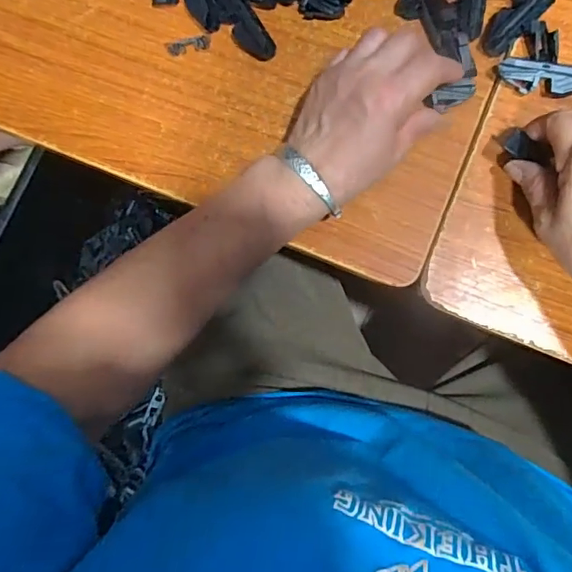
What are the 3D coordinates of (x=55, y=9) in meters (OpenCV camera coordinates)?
(-0.191, -0.231, 0.422)

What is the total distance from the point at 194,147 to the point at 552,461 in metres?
0.39

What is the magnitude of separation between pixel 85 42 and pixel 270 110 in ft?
0.55

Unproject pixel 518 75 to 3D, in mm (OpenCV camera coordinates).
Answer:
(172, -155, 341)

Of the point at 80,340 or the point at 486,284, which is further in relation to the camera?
the point at 486,284

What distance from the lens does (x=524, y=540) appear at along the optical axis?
251mm

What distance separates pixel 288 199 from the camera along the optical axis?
32.0 centimetres

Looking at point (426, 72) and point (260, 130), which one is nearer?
point (426, 72)

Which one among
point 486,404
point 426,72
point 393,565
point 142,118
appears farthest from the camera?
point 486,404

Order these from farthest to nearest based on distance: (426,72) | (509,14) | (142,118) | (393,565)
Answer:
(142,118) > (509,14) > (426,72) > (393,565)

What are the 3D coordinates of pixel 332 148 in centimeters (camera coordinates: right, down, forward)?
(3.0, -8.7, 31.0)

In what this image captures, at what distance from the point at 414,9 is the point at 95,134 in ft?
0.89

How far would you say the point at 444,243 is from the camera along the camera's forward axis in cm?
35.6

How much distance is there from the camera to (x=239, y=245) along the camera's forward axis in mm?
320

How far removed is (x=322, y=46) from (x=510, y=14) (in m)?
0.15

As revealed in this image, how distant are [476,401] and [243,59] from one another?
36.6cm

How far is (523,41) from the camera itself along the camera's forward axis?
35.3 centimetres

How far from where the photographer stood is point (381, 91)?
0.973 ft

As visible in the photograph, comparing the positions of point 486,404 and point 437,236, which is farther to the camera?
point 486,404

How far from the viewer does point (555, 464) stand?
41.6 cm

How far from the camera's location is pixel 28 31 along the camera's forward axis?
0.43 m

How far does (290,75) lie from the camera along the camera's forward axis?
388 mm

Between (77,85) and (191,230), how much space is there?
19.1 centimetres
